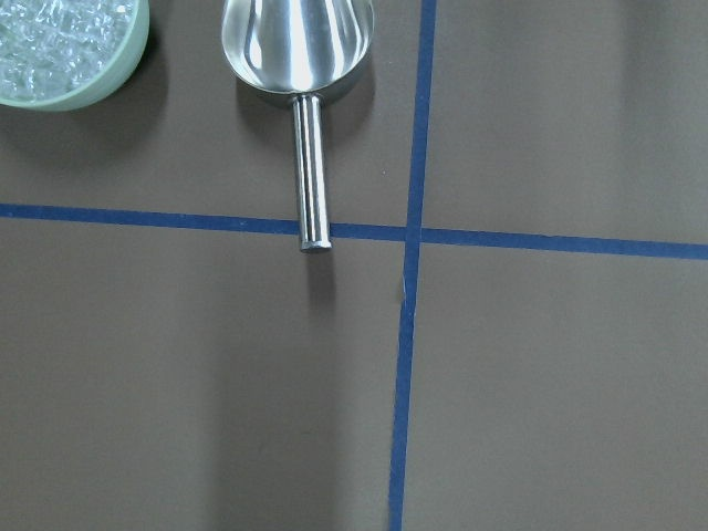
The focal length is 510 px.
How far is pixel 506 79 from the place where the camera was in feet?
1.14

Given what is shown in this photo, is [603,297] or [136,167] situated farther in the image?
[136,167]

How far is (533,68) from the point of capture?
1.139 feet

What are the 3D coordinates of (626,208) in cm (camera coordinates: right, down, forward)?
(18.0, -3.7, 33.9)

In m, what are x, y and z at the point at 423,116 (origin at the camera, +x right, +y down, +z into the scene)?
(0.046, -0.101, 0.350)

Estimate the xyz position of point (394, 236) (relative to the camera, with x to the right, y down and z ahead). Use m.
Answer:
(0.026, -0.019, 0.347)

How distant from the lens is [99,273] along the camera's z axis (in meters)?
0.36

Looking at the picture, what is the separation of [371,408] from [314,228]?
13.1 centimetres

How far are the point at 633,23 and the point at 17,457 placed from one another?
1.700 feet

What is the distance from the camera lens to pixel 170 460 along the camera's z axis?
349mm

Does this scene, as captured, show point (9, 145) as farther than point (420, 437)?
Yes

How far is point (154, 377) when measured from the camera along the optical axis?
0.35m

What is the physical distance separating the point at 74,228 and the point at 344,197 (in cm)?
19.2

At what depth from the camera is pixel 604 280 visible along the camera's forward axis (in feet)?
1.11

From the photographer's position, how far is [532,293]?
0.34m

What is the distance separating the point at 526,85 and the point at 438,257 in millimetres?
131

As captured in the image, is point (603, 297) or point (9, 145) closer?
point (603, 297)

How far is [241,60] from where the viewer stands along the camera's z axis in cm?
32.6

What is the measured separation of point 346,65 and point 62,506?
35.5 centimetres

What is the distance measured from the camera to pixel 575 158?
34.2 centimetres

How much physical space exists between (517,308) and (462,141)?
118mm
